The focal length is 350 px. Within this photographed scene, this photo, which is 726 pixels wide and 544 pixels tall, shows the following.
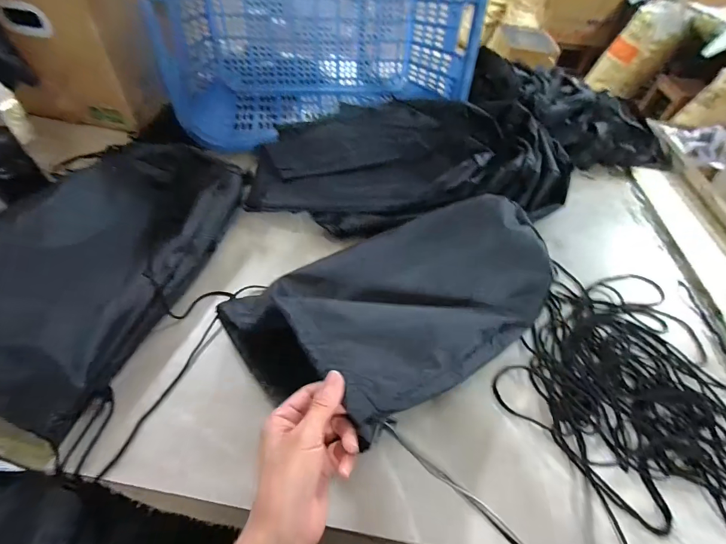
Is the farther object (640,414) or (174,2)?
(174,2)

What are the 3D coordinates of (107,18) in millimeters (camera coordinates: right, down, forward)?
(-455, -452, 626)

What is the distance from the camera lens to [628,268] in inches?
23.47

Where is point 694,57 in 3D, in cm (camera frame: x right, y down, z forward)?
(169.3, -109.7, 179.4)

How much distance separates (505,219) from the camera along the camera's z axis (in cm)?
47.8

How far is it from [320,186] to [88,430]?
46.7cm

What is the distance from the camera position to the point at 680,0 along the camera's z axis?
1926 millimetres

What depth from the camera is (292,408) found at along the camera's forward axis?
295 millimetres

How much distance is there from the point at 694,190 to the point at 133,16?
3.730ft

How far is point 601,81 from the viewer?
2.22 metres

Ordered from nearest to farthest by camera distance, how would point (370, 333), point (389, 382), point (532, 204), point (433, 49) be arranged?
point (389, 382), point (370, 333), point (532, 204), point (433, 49)

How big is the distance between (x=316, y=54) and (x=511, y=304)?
779mm

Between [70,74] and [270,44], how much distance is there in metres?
0.42

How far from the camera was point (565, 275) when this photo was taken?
1.836 ft

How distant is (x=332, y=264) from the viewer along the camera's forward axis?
485 millimetres

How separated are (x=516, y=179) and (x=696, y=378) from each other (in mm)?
368

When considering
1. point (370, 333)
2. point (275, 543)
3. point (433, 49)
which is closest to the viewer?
point (275, 543)

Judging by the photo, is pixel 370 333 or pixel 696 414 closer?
pixel 370 333

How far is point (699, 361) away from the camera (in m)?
0.47

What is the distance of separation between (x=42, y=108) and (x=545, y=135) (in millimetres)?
1006

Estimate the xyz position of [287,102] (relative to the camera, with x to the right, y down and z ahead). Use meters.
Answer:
(-0.192, -0.431, 0.891)

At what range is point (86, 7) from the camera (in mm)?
599

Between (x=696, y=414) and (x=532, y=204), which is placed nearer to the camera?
(x=696, y=414)
